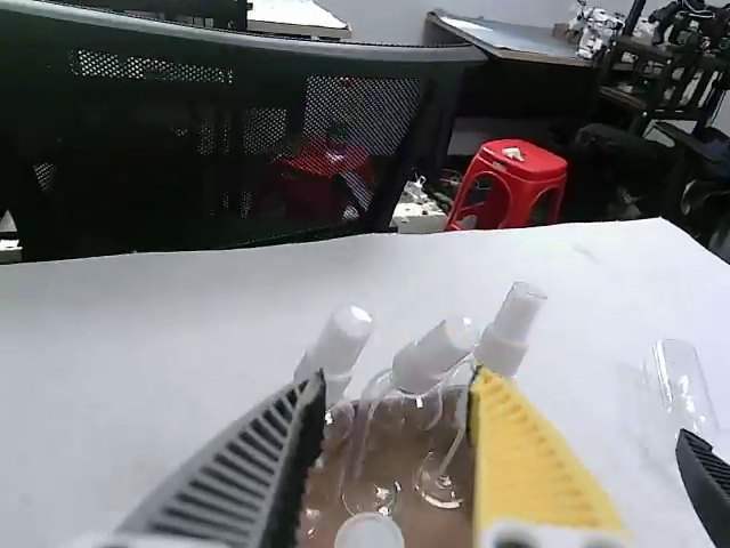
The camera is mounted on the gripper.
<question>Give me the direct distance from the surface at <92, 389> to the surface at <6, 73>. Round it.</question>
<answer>Approximately 27 centimeters</answer>
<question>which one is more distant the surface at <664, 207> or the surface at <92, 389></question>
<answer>The surface at <664, 207></answer>
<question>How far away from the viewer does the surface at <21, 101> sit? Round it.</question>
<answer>Approximately 43 centimeters</answer>
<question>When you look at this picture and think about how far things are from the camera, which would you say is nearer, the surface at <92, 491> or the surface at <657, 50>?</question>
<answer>The surface at <92, 491></answer>
